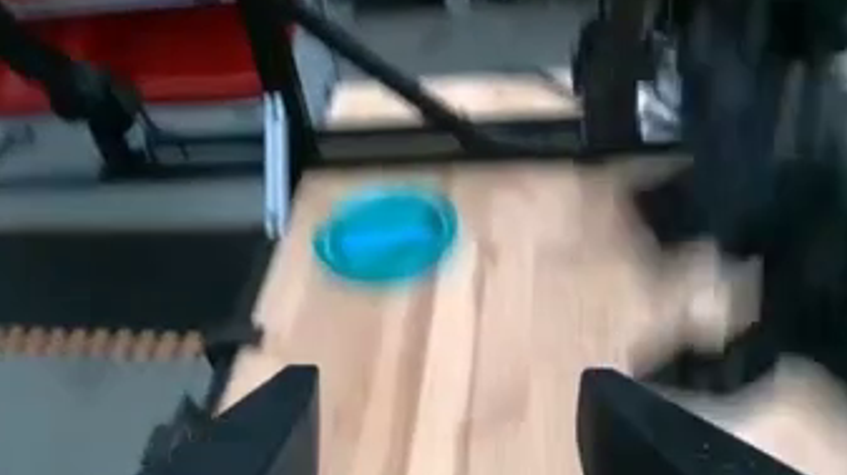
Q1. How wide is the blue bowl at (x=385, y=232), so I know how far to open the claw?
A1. 15.5 centimeters

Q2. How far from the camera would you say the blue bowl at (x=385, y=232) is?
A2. 89.2 centimeters

